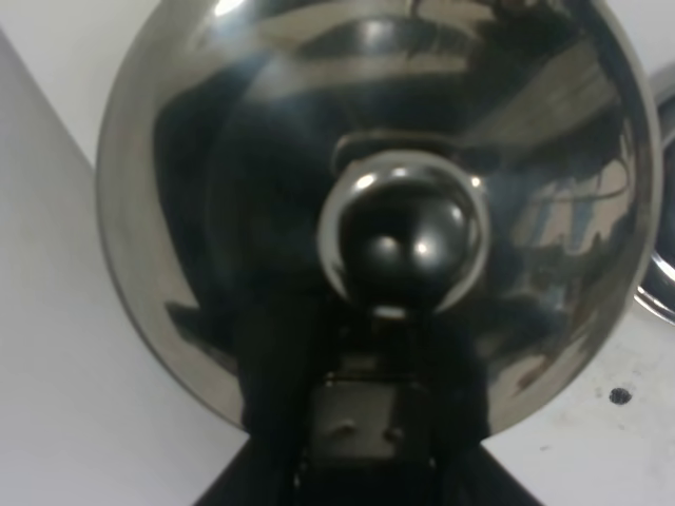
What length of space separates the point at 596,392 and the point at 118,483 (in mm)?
267

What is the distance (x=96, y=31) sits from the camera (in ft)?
0.987

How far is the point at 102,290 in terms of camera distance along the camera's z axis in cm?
38.6

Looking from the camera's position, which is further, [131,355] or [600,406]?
[131,355]

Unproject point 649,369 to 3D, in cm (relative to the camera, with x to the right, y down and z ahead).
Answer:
(12.1, 4.5, 25.4)

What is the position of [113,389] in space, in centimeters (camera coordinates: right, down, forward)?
(-13.5, 7.9, 37.9)

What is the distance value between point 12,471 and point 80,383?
0.183 feet

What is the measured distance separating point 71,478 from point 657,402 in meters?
0.301

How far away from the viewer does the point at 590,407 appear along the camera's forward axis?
27.6 centimetres

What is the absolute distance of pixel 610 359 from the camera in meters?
0.261

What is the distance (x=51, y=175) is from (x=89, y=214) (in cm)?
3.0

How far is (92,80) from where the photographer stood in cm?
32.0

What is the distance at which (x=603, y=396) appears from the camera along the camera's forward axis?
0.887 ft

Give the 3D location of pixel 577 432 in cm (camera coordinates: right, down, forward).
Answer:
(10.4, 7.8, 28.5)

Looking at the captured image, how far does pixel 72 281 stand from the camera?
37.7 centimetres

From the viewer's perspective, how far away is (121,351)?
1.268 feet

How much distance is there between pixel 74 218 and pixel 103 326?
66 mm

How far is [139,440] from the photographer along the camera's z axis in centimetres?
38.3

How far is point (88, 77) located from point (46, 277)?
0.391ft

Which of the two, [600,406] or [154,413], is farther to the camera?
[154,413]
